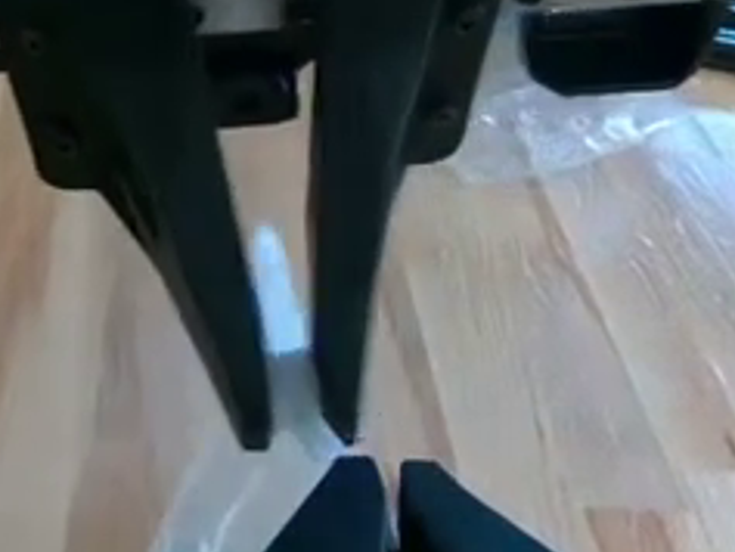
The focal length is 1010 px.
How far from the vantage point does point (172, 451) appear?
0.328m

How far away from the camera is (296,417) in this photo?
0.484 feet

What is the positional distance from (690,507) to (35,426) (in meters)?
0.237

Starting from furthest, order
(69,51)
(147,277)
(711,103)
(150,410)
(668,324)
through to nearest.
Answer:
(711,103), (668,324), (147,277), (150,410), (69,51)

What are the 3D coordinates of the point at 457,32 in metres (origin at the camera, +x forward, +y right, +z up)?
(0.171, 0.015, 0.041)

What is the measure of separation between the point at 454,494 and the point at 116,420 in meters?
0.255

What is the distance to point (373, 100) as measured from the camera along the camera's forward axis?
151 mm

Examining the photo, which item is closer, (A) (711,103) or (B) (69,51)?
(B) (69,51)

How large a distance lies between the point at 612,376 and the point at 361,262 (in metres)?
0.289

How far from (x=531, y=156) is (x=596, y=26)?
322mm

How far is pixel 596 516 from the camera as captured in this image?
358mm

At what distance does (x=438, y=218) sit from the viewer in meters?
0.471

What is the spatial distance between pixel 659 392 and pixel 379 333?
0.389 ft

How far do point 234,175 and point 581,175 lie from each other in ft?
0.617

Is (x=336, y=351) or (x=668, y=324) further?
(x=668, y=324)

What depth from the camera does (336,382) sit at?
14.7 cm

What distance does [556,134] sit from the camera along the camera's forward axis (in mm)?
516

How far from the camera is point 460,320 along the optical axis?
419 millimetres

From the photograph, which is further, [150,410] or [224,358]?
[150,410]

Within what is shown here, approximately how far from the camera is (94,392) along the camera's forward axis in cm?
33.7

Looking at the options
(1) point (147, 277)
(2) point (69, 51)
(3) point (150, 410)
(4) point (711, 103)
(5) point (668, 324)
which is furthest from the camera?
(4) point (711, 103)

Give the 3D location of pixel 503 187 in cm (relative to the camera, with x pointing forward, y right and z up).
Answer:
(50.6, 6.6, 4.3)

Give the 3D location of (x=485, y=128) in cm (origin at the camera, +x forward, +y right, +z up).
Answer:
(50.2, 5.7, 7.2)
